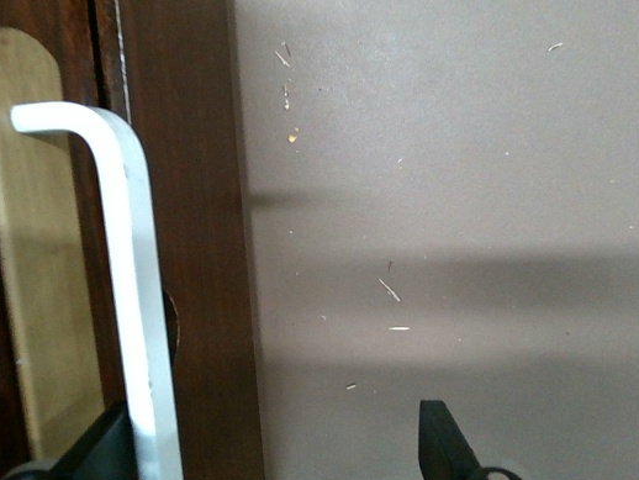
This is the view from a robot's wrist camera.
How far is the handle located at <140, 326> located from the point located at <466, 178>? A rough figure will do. 19 cm
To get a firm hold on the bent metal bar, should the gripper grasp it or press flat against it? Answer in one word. Grasp
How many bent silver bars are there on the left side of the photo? There is one bent silver bar.
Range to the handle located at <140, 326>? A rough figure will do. 13 cm
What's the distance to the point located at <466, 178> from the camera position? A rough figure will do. 25 cm
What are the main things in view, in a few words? Metal handle, brown wood, grey surface, small debris
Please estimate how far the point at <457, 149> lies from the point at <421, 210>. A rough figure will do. 4 cm
